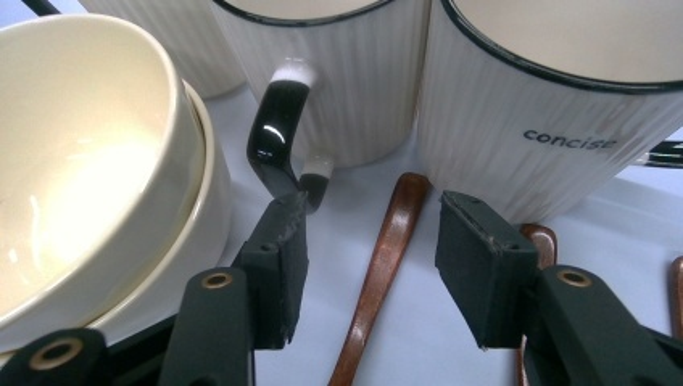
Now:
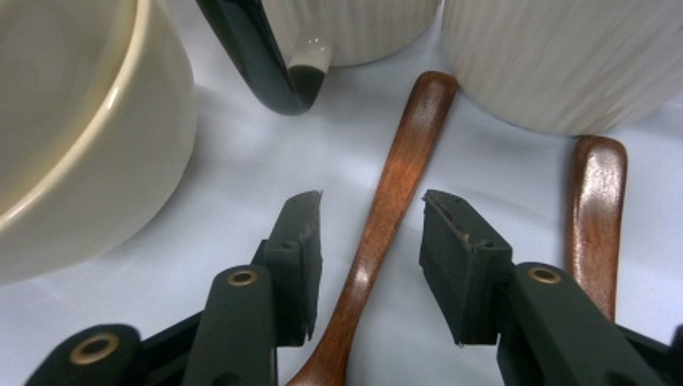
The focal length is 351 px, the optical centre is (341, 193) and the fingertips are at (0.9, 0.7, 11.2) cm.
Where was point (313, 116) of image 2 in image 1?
[319, 214]
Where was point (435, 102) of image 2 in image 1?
[412, 198]
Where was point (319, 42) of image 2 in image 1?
[324, 158]
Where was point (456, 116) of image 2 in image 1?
[428, 209]
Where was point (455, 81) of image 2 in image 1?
[427, 180]
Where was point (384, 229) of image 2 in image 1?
[374, 298]
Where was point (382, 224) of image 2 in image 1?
[373, 294]
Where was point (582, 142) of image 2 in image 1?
[524, 228]
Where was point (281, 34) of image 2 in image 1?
[297, 149]
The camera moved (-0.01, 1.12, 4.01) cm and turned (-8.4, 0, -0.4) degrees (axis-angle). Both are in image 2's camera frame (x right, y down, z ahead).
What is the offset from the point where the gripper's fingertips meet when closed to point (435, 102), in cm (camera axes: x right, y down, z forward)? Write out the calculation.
Match in image 1: (412, 198)
Lens distortion: small
Corrected for the turn = (412, 198) rotated by (8.4, 0, 0.4) degrees = (413, 147)
Disparity in y = 147 - 102 = 45 px
Pixels from centre = 147 - 193 = -46 px
Depth = (focal length * move down - pixels from centre * move ahead) / disparity = (351 * 1.12 - (-46) * 4.01) / 45 = (393.12 - (-184.46)) / 45 = 577.58 / 45 = 12.8 cm
Right of the camera = (x - centre x) * depth / focal length = (435 - 341) * 12.8 / 351 = 3.4 cm
Down from the camera = (y - centre y) * depth / focal length = (102 - 193) * 12.8 / 351 = -3.3 cm
From the fingertips = (right, down, depth) - fingertips = (3.4, -3.3, 12.8) - (0.9, 0.7, 11.2) = (2.5, -4.0, 1.6) cm
Is that point where the fingertips would close? no
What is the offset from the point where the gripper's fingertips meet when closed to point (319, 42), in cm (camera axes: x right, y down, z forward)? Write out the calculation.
Match in image 1: (324, 158)
Lens distortion: small
Corrected for the turn = (324, 158) rotated by (8.4, 0, 0.4) degrees = (324, 105)
Disparity in y = 105 - 42 = 63 px
Pixels from centre = 105 - 193 = -88 px
Depth = (focal length * move down - pixels from centre * move ahead) / disparity = (351 * 1.12 - (-88) * 4.01) / 63 = (393.12 - (-352.88)) / 63 = 746 / 63 = 11.8 cm
Right of the camera = (x - centre x) * depth / focal length = (319 - 341) * 11.8 / 351 = -0.7 cm
Down from the camera = (y - centre y) * depth / focal length = (42 - 193) * 11.8 / 351 = -5.1 cm
From the fingertips = (right, down, depth) - fingertips = (-0.7, -5.1, 11.8) - (0.9, 0.7, 11.2) = (-1.6, -5.8, 0.6) cm
Is that point where the fingertips would close? no
